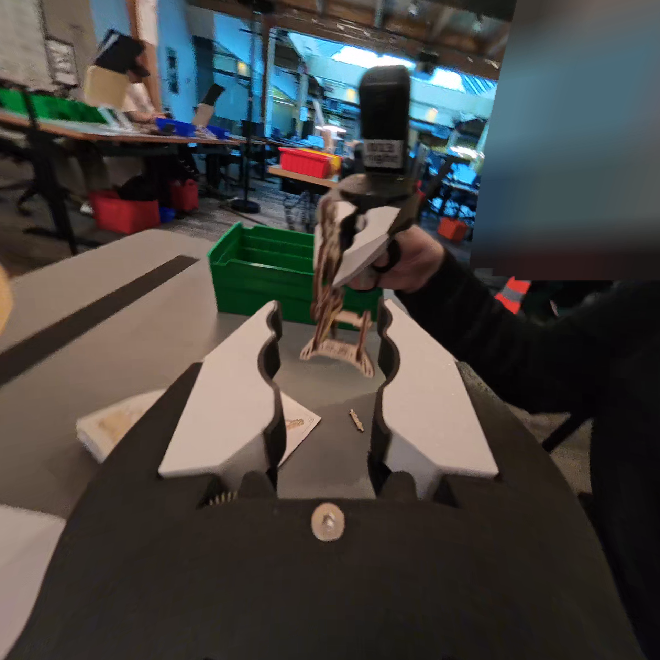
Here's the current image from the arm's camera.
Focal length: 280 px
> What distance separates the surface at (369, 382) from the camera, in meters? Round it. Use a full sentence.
The camera is separated from the surface at (369, 382) by 0.41m.
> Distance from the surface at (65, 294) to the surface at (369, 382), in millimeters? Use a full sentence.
Measured in 3D, the distance from the surface at (369, 382) to the surface at (65, 294) is 495mm.
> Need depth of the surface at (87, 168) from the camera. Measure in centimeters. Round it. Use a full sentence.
Along the camera's viewing axis, the surface at (87, 168) is 226cm out.
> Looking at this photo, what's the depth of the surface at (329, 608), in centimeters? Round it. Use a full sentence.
In camera coordinates, the surface at (329, 608) has a depth of 4cm.
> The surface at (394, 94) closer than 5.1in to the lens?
no
